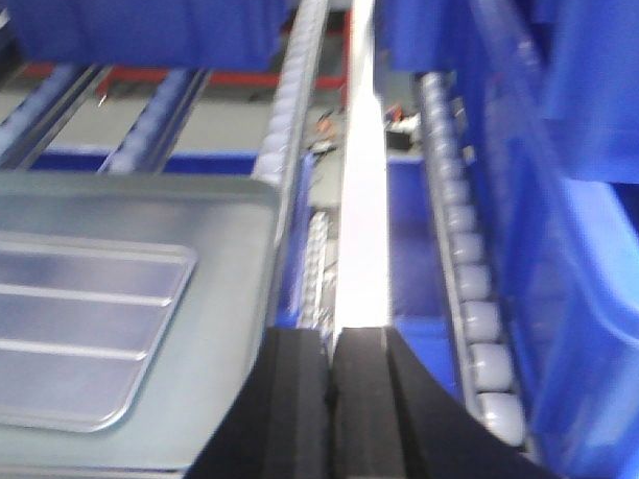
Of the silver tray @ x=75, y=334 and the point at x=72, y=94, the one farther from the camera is the point at x=72, y=94.
